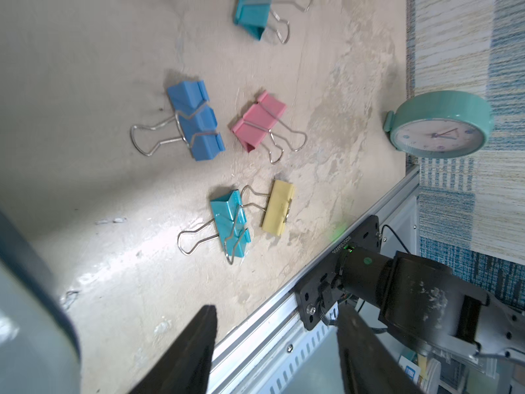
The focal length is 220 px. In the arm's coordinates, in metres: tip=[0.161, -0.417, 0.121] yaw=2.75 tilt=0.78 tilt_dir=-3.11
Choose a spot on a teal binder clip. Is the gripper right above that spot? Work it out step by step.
Teal binder clip: at (227, 207)
Where the gripper would land: (187, 241)
Gap right in the picture ≈ 0.027 m
Gap up in the picture ≈ 0.024 m
Picture right, in the arm's axes = (cos(yaw), sin(yaw)) = (cos(2.75), sin(2.75)) = (-0.924, 0.382)
Picture up, in the arm's axes = (-sin(yaw), cos(yaw)) = (-0.382, -0.924)
Move = gap right × picture right + gap up × picture up = 0.027 × (-0.924, 0.382) + 0.024 × (-0.382, -0.924) = (-0.034, -0.012) m
Target = tip + move = (0.161, -0.417) + (-0.034, -0.012) = (0.127, -0.429) m
Length of the move = √((-0.034)² + (-0.012)²) = 0.036 m
Lined up (within 0.02 m)? 0.036 ≥ 0.02, so no
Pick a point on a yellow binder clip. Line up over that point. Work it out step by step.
Yellow binder clip: at (281, 196)
Where the gripper would land: (187, 241)
Gap right in the picture ≈ 0.087 m
Gap up in the picture ≈ 0.025 m
Picture right, in the arm's axes = (cos(yaw), sin(yaw)) = (cos(2.75), sin(2.75)) = (-0.924, 0.382)
Picture up, in the arm's axes = (-sin(yaw), cos(yaw)) = (-0.382, -0.924)
Move = gap right × picture right + gap up × picture up = 0.087 × (-0.924, 0.382) + 0.025 × (-0.382, -0.924) = (-0.090, 0.010) m
Target = tip + move = (0.161, -0.417) + (-0.090, 0.010) = (0.071, -0.407) m
Length of the move = √((-0.090)² + 0.010²) = 0.091 m
Already lined up (within 0.02 m)? 0.091 ≥ 0.02, so no
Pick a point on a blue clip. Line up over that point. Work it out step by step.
Blue clip: at (196, 122)
Where the gripper would land: (187, 241)
Gap right in the picture ≈ 0.006 m
Gap up in the picture ≈ 0.084 m
Picture right, in the arm's axes = (cos(yaw), sin(yaw)) = (cos(2.75), sin(2.75)) = (-0.924, 0.382)
Picture up, in the arm's axes = (-sin(yaw), cos(yaw)) = (-0.382, -0.924)
Move = gap right × picture right + gap up × picture up = 0.006 × (-0.924, 0.382) + 0.084 × (-0.382, -0.924) = (-0.038, -0.075) m
Target = tip + move = (0.161, -0.417) + (-0.038, -0.075) = (0.123, -0.492) m
Length of the move = √((-0.038)² + (-0.075)²) = 0.084 m
Already lined up (within 0.02 m)? 0.084 ≥ 0.02, so no
